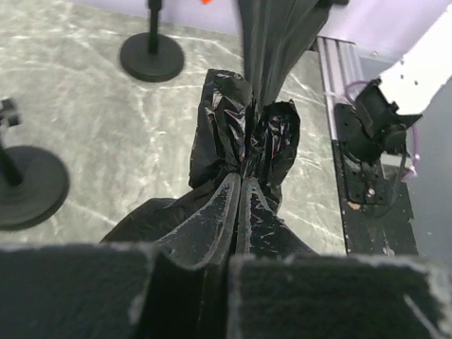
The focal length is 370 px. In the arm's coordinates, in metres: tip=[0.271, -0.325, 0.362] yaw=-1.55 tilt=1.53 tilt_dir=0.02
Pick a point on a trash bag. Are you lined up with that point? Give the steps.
Trash bag: at (242, 138)
Spot straight below the gripper: (187, 335)
Error right in the picture ≈ -0.003 m
Error up in the picture ≈ 0.020 m
Picture right, in the arm's axes = (cos(yaw), sin(yaw)) = (cos(-1.55), sin(-1.55)) = (0.021, -1.000)
Picture up, in the arm's axes = (-sin(yaw), cos(yaw)) = (1.000, 0.021)
Move = error right × picture right + error up × picture up = -0.003 × (0.021, -1.000) + 0.020 × (1.000, 0.021) = (0.020, 0.003) m
Target = tip + move = (0.271, -0.325) + (0.020, 0.003) = (0.291, -0.322) m
Length of the move = √(0.020² + 0.003²) = 0.02022 m
Lined up (within 0.02 m)? 0.02022 ≥ 0.02, so no
